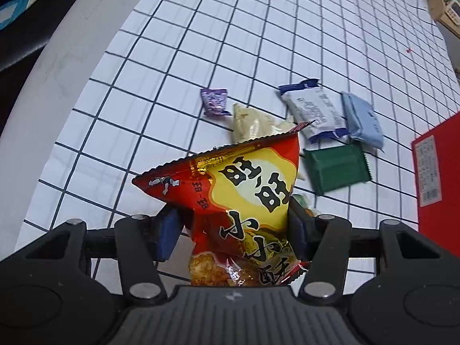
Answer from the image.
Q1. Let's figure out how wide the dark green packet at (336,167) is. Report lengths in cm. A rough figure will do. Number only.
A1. 5

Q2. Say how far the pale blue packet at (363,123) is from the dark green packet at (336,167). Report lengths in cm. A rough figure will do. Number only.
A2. 8

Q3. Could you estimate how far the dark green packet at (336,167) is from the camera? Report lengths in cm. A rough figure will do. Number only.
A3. 33

